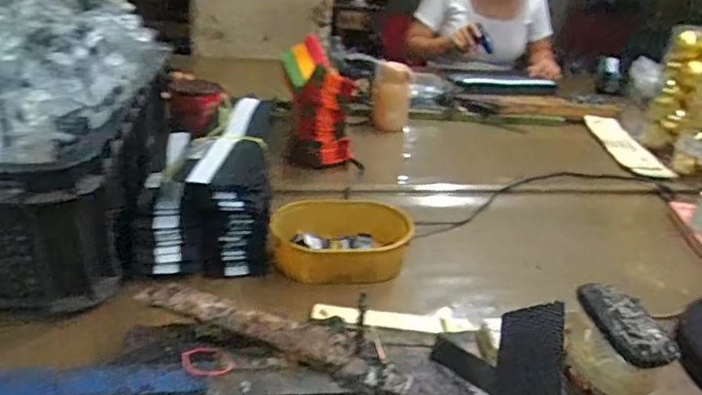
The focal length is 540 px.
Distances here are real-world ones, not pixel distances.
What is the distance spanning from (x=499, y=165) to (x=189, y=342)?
0.928 meters

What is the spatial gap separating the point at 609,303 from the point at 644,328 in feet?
0.120

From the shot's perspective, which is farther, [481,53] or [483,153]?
[481,53]

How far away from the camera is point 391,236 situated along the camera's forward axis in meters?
0.763

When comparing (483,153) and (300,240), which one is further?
(483,153)

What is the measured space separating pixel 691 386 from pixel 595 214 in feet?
1.177

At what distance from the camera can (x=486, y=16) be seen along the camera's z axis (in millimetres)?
1870

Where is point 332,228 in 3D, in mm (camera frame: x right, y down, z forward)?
(-28, 46, 798)

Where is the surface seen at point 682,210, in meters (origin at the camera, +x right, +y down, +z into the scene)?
(0.565, 0.022, 0.922)

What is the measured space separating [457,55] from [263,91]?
0.627 meters

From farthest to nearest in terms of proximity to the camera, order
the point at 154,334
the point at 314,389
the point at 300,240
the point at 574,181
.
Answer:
the point at 574,181, the point at 300,240, the point at 154,334, the point at 314,389

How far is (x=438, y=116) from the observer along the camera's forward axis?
51.07 inches

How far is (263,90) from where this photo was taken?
1741mm

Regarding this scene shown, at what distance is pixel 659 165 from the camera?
115.1 cm

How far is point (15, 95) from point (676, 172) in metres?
1.155

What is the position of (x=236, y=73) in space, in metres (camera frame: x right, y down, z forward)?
(-0.361, -0.391, 1.710)

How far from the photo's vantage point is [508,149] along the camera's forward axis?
125.9cm

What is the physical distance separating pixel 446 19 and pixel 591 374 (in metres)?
1.535

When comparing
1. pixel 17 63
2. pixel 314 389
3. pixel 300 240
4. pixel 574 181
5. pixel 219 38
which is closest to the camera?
pixel 314 389

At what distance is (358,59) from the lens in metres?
1.275

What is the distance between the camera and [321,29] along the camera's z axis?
169.7 centimetres

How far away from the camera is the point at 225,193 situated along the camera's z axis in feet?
2.232

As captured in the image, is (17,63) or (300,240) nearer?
(17,63)
